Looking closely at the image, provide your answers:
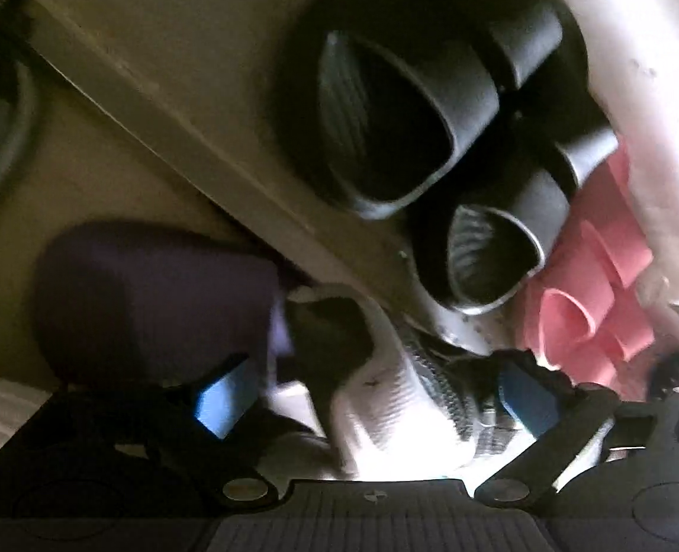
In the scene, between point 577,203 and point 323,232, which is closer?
point 323,232

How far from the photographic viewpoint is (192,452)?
74mm

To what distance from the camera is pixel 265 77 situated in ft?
0.694

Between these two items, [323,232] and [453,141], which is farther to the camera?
[323,232]

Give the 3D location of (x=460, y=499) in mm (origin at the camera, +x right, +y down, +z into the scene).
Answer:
(18, 35, 60)

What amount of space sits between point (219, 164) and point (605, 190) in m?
0.309

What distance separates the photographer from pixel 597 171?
1.068ft

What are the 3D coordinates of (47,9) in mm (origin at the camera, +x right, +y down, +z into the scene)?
(-142, -123, 145)

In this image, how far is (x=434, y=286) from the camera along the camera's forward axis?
0.268m

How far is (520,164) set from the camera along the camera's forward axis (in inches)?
9.61

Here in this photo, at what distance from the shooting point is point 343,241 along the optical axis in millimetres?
252

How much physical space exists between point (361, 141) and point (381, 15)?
6.6cm

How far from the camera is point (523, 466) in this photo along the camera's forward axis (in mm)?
67

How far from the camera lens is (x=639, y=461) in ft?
0.195

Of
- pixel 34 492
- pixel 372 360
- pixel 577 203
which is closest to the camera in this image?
pixel 34 492

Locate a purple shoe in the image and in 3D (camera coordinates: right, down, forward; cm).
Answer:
(146, 302), at (-9.4, 1.3, 19.9)

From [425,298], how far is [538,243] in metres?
0.084

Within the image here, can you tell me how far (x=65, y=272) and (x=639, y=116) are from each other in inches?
21.41
